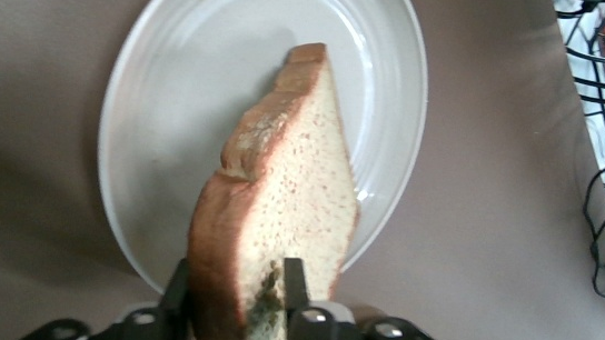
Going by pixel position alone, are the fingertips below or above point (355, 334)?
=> Above.
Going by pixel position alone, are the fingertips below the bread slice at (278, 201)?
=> Yes.
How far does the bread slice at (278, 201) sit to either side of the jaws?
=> 14 mm right.
